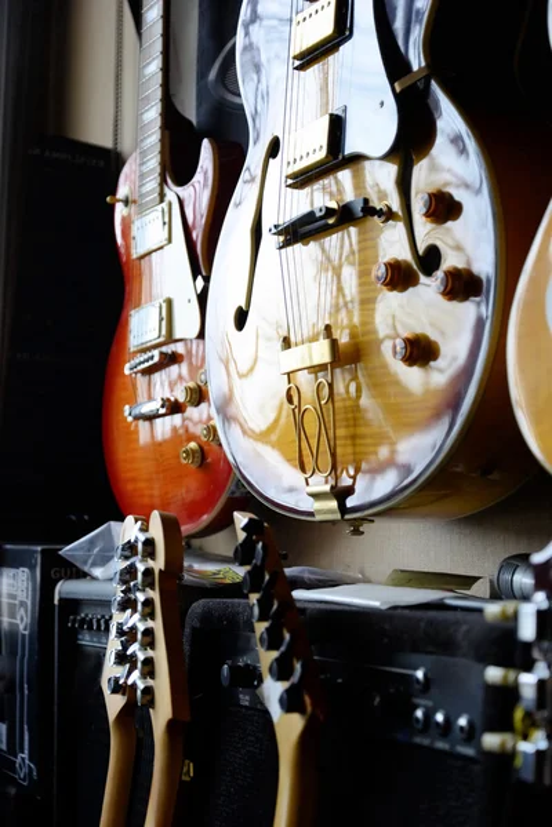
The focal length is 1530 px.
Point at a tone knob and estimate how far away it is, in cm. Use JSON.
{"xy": [457, 284], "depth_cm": 106.6}
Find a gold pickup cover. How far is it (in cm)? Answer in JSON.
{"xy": [311, 146], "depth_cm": 119.9}
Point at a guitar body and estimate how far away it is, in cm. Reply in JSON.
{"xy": [167, 436], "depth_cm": 148.1}
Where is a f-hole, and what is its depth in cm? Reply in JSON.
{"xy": [255, 236], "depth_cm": 128.3}
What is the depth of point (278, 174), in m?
1.27
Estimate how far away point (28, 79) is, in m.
1.85
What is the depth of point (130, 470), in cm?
155.6
